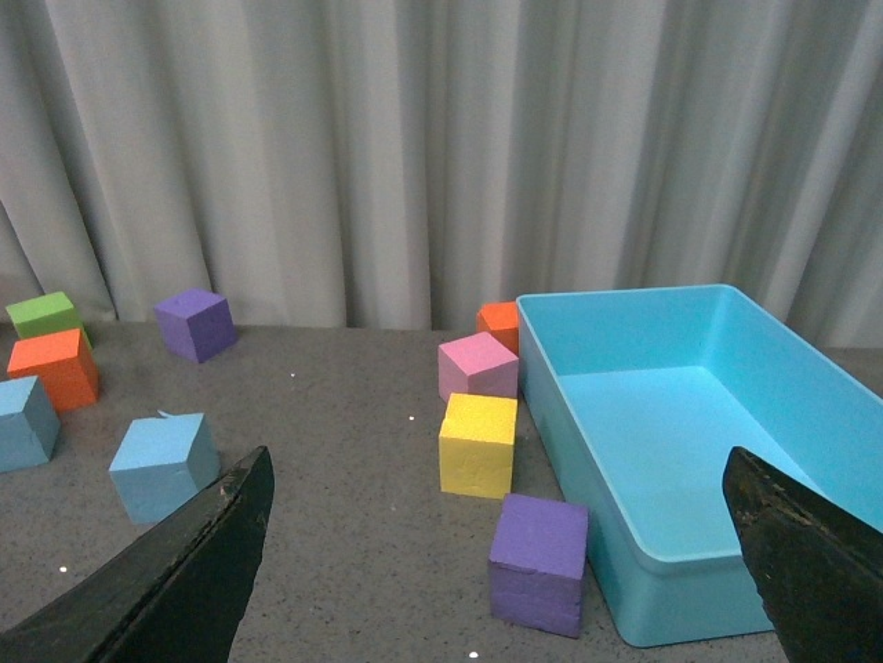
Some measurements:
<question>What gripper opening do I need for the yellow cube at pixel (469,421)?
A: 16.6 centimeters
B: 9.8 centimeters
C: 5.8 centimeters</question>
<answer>C</answer>
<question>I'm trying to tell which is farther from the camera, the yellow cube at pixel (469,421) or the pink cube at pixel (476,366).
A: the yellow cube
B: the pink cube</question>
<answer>B</answer>
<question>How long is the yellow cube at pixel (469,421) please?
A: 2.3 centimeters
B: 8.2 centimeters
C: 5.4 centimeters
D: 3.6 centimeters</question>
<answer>B</answer>
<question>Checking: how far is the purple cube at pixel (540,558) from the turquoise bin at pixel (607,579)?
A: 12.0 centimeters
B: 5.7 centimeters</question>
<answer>B</answer>
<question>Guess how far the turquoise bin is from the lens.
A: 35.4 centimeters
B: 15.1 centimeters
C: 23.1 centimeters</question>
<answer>A</answer>
